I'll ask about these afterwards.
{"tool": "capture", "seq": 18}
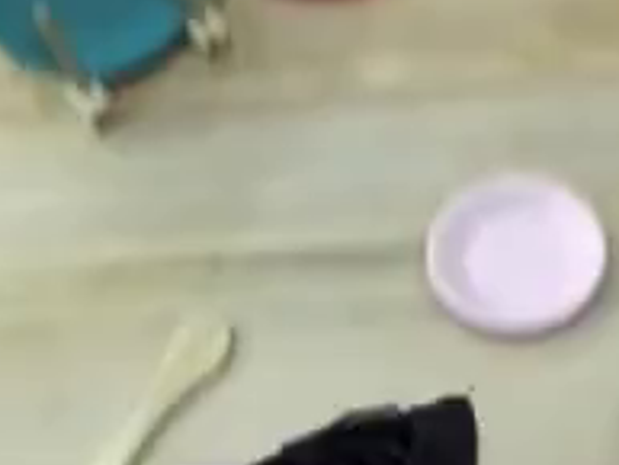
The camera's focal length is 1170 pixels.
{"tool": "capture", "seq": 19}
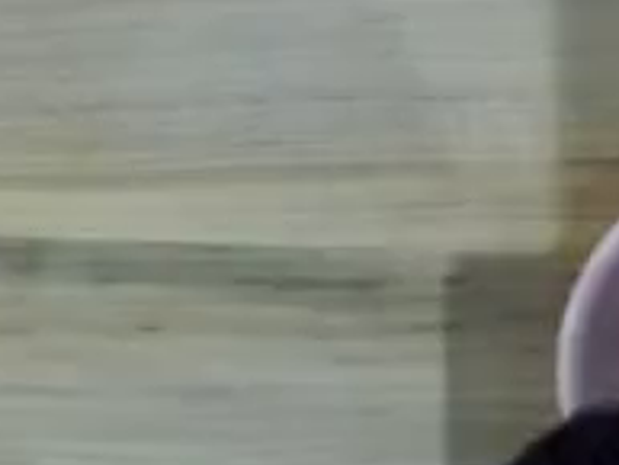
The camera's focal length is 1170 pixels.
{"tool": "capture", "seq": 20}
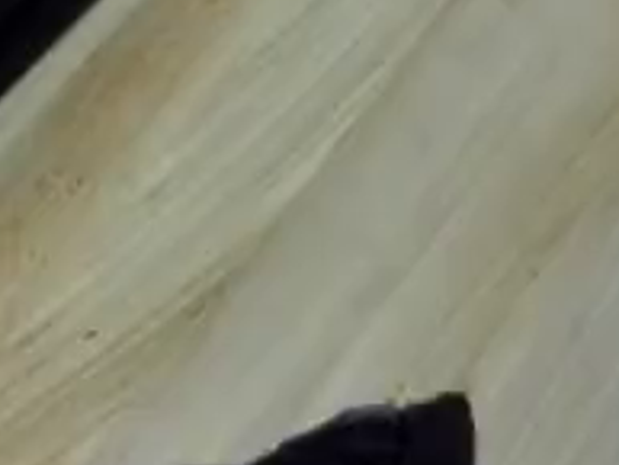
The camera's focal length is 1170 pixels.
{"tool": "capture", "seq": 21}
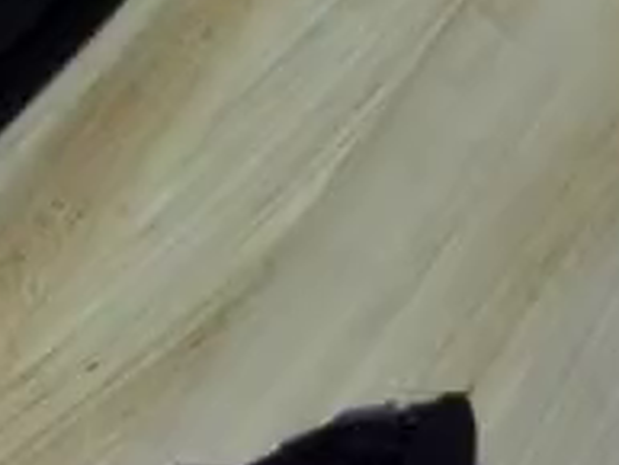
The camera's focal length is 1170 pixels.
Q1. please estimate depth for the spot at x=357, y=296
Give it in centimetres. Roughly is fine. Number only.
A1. 37

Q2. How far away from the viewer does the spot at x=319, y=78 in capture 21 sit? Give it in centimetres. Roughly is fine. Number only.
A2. 41

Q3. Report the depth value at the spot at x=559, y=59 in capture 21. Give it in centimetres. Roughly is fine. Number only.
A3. 40

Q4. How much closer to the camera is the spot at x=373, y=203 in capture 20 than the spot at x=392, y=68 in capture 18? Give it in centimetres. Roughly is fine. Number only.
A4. 21

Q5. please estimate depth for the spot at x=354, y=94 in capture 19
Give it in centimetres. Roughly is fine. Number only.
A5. 20

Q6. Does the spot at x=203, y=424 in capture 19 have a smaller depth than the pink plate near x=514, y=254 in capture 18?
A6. yes

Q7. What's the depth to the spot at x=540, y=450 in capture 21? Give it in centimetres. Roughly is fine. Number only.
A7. 34

